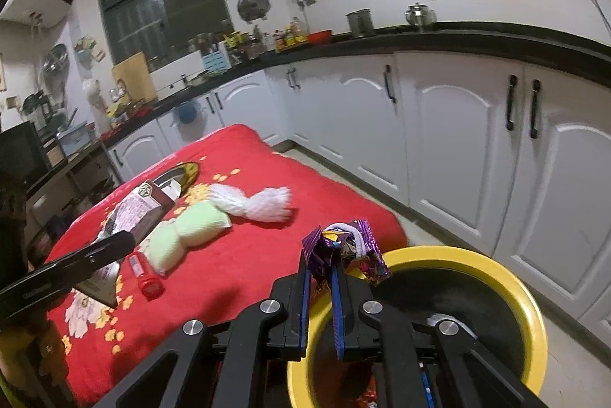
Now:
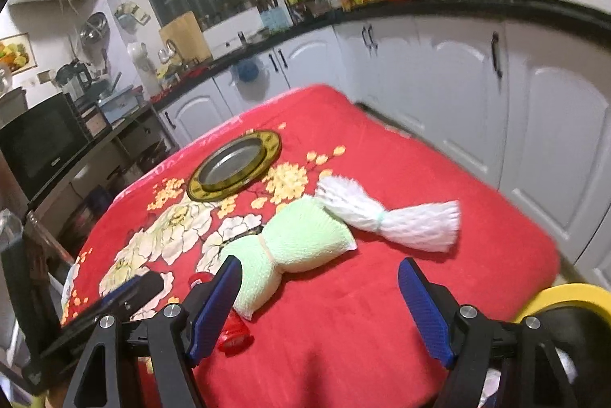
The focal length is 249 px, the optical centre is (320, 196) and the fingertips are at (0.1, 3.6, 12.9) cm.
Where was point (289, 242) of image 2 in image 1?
[187, 223]
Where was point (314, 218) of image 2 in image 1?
[205, 209]
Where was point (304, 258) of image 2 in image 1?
[196, 231]
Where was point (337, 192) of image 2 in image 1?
[220, 192]
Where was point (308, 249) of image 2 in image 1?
[198, 225]
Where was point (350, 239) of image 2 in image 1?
[227, 220]
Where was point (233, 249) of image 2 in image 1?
[156, 234]
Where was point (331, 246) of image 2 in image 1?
[212, 224]
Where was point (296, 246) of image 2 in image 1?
[191, 225]
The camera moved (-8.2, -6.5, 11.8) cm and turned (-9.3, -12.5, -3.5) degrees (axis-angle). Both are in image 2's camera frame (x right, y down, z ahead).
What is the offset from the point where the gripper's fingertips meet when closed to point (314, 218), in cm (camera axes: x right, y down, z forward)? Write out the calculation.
Match in image 1: (205, 209)
Lens distortion: small
Without the rotation = (205, 209) rotated by (9.3, 12.5, 3.5) degrees = (266, 164)
Shift in y = 164 - 218 = -54 px
Pixels from centre = 164 - 196 = -32 px
Depth = (focal length · move down - pixels from centre · move ahead) / shift = (249 · (-6.5) - (-32) · 11.8) / (-54) = (-1618.5 - (-377.6)) / (-54) = -1240.9 / (-54) = 23.0 cm
Right of the camera = (x - centre x) · depth / focal length = (314 - 320) · 23.0 / 249 = -0.6 cm
Down from the camera = (y - centre y) · depth / focal length = (218 - 196) · 23.0 / 249 = 2.0 cm
From the fingertips = (right, down, depth) - fingertips = (-0.6, 2.0, 23.0) - (0.1, 3.6, 12.9) = (-0.7, -1.6, 10.1) cm
Between the fingers? no
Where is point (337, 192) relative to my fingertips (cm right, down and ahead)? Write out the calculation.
Match in image 1: (220, 192)
Lens distortion: too large to triangulate
Depth ≈ 23.9 cm
Right of the camera = (x - centre x) · depth / focal length = (337 - 320) · 23.9 / 249 = 1.6 cm
Down from the camera = (y - centre y) · depth / focal length = (192 - 196) · 23.9 / 249 = -0.4 cm
From the fingertips = (right, down, depth) - fingertips = (1.6, -0.4, 23.9) - (0.1, 3.6, 12.9) = (1.5, -4.0, 11.0) cm
Between the fingers? no
